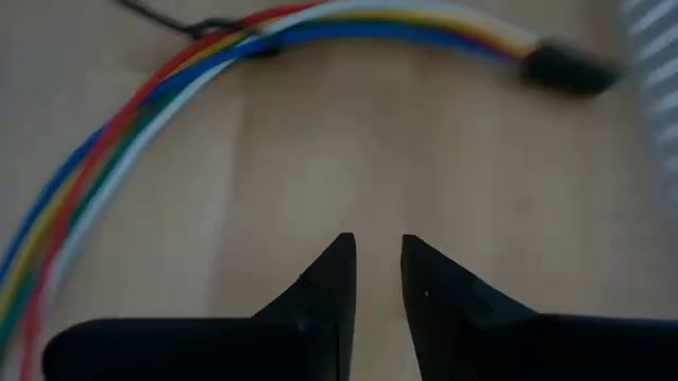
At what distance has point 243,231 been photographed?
0.552 feet

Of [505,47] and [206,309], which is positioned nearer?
[206,309]

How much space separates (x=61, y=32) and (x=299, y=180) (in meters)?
0.158

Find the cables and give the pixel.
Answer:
[160, 96]

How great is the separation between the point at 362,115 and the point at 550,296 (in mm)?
127

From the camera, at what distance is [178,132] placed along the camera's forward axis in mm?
178

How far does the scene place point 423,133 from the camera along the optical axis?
0.589ft

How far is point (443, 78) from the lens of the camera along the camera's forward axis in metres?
0.186

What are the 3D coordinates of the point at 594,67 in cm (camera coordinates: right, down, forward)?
(13.3, -6.5, 17.7)

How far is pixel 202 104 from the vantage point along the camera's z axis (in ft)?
0.595

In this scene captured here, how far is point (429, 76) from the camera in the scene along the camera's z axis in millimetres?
186

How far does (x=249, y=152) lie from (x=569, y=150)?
16.6 cm

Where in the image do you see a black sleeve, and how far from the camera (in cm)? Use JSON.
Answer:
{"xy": [567, 66], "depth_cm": 17.8}

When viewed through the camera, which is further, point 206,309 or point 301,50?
point 301,50

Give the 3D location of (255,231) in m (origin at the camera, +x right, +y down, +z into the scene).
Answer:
(-0.041, 0.019, 0.168)

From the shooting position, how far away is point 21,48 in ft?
0.613

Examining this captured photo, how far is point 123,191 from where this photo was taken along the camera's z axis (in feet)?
0.562

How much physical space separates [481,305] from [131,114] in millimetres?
185
